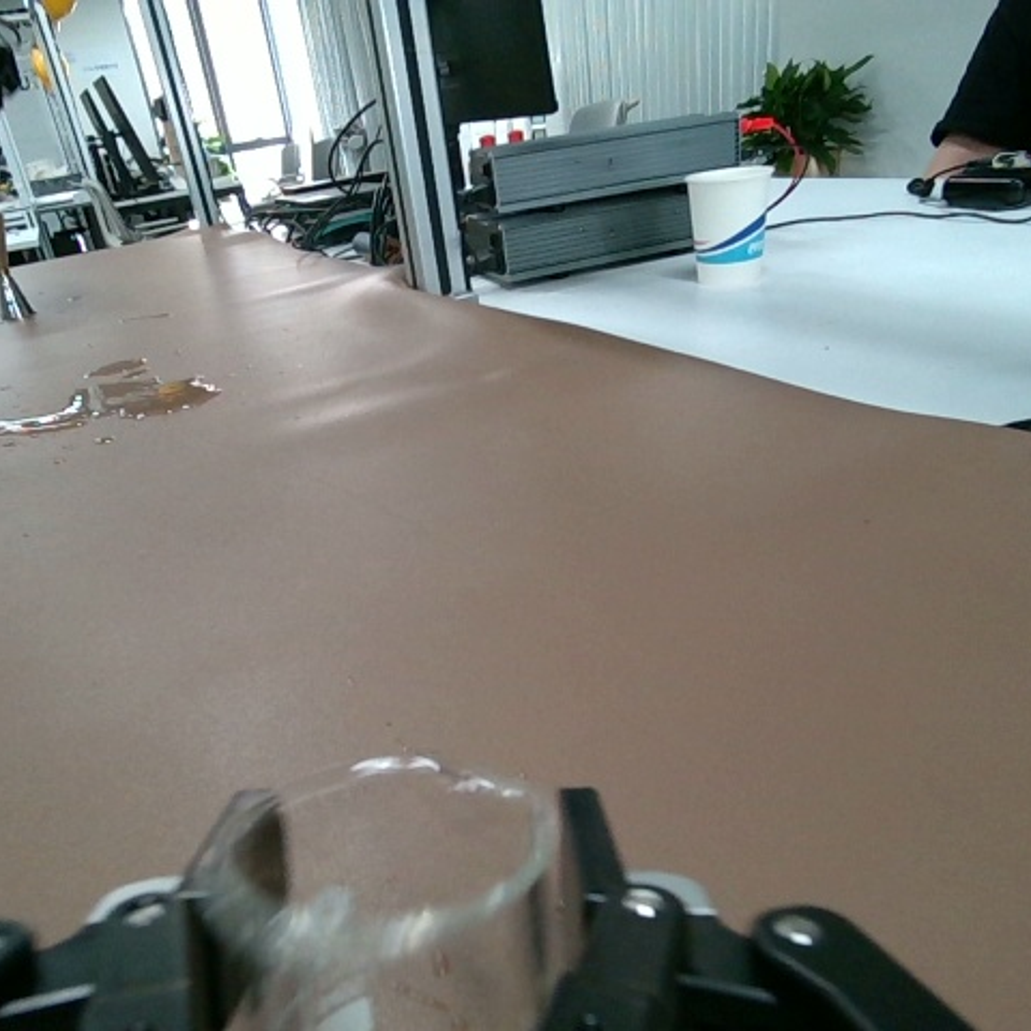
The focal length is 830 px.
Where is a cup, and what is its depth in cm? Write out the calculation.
Location: (729, 198)
Edges: (729, 168), (729, 284)
Apparent span = 284 − 168 = 116 px
Real span ≈ 8.9 cm
Distance from the camera = focal length × real span / apparent span = 830 × 8.9 / 116 = 63.7 cm
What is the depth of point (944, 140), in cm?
105.0
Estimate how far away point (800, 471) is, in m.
0.337
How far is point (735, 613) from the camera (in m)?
0.259
